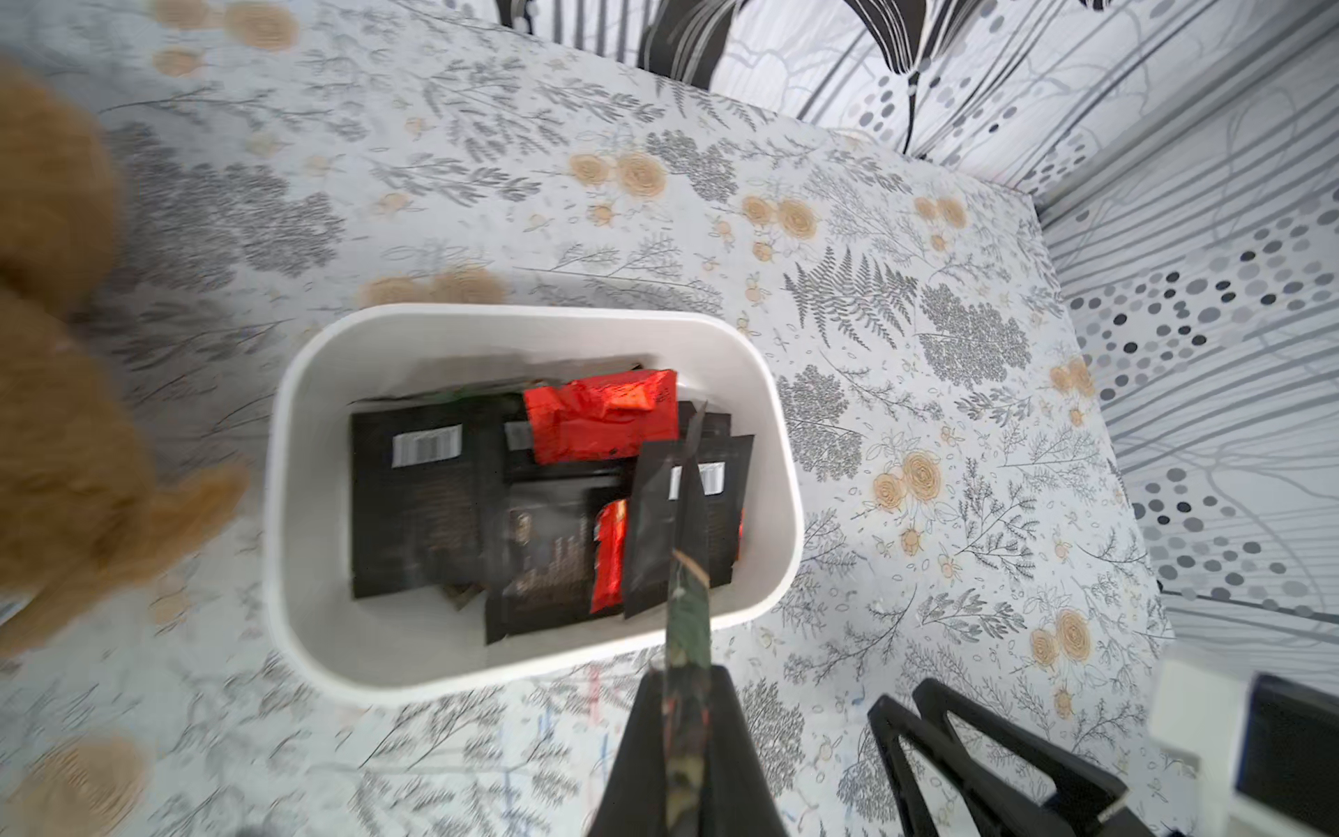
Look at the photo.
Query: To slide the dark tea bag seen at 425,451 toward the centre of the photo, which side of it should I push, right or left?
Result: left
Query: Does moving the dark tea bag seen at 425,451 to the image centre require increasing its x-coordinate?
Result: yes
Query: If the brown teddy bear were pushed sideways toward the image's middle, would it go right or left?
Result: right
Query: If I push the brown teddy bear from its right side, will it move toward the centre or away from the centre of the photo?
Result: away from the centre
